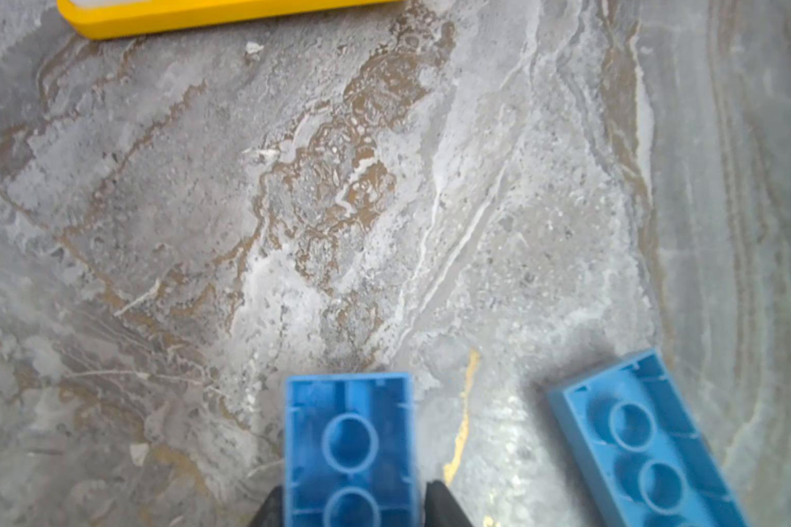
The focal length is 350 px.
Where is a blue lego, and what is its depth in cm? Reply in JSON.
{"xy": [676, 524], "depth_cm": 9.3}
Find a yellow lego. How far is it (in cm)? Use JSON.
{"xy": [117, 12], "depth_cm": 12.7}
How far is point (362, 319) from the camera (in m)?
0.11
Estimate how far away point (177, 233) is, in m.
0.12
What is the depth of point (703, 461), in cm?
9.5
